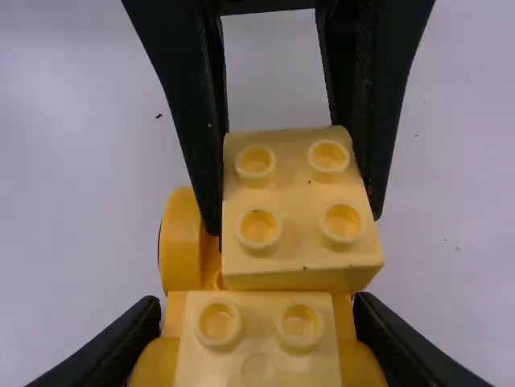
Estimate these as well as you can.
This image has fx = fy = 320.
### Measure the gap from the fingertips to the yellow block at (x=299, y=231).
4.2 centimetres

